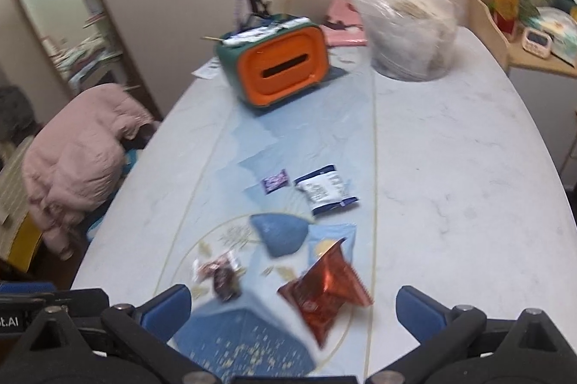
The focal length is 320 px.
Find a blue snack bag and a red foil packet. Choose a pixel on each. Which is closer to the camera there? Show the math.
Blue snack bag: at (322, 236), depth ≈ 41.5 cm
Red foil packet: at (331, 284), depth ≈ 31.1 cm
Compare the depths: 31.1 < 41.5
Answer: red foil packet
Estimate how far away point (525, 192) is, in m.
0.386
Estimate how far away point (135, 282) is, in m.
0.430
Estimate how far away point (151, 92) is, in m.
1.244
